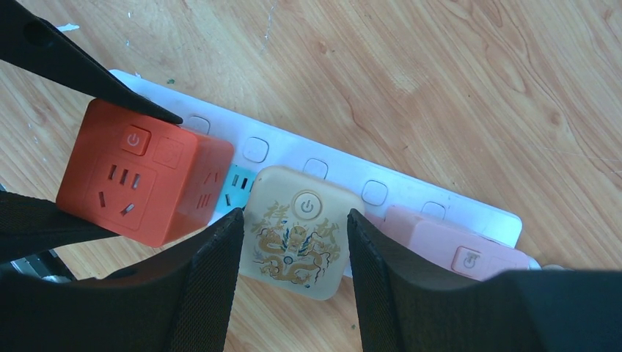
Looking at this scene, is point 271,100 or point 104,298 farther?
point 271,100

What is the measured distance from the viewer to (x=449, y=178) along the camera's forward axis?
0.238 metres

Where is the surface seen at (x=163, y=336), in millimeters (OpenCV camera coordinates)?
(-31, 35, 68)

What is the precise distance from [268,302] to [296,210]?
0.419 feet

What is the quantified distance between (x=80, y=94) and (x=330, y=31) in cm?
19.7

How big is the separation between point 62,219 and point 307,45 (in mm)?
187

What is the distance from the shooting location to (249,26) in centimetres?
23.5

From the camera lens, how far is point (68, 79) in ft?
0.385

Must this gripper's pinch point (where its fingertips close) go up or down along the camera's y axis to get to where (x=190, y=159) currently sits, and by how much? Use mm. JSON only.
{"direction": "up", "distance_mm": 26}

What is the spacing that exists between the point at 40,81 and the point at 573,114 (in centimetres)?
40.6

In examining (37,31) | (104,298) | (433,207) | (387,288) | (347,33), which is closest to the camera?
(104,298)

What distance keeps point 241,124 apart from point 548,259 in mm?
252

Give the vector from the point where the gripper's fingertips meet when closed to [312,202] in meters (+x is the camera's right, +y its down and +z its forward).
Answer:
(0.008, -0.006, 0.001)

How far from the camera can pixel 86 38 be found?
0.778 feet

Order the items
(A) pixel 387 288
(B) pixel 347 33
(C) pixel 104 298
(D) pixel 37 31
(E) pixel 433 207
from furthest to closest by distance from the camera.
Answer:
(B) pixel 347 33
(E) pixel 433 207
(D) pixel 37 31
(A) pixel 387 288
(C) pixel 104 298

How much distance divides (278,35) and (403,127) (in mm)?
116

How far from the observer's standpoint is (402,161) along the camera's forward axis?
23.8 cm

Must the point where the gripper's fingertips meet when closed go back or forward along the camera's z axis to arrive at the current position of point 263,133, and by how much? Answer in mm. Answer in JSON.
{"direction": "forward", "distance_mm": 60}

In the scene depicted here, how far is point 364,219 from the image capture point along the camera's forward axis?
0.419 ft

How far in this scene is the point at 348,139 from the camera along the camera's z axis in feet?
0.781

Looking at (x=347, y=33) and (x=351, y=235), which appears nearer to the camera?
(x=351, y=235)

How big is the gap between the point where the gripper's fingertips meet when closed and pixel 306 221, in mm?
6

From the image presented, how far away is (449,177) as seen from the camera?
0.782 ft

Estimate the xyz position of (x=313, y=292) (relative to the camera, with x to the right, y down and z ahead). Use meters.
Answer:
(0.003, 0.059, 0.155)

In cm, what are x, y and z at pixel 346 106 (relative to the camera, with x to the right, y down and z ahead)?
(2.9, -5.1, 23.7)

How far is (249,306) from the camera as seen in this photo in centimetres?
24.5

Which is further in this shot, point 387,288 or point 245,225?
point 245,225
